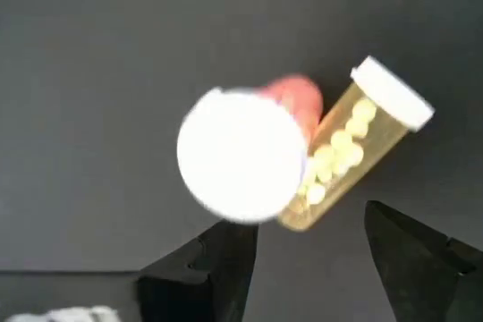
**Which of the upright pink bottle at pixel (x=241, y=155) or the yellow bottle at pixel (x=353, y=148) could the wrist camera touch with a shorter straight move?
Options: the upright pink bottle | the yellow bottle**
the upright pink bottle

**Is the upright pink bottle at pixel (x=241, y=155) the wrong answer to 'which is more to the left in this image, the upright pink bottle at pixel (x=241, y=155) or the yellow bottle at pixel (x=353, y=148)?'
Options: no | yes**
no

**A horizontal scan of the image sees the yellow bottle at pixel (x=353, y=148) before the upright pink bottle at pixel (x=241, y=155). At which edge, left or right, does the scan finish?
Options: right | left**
left

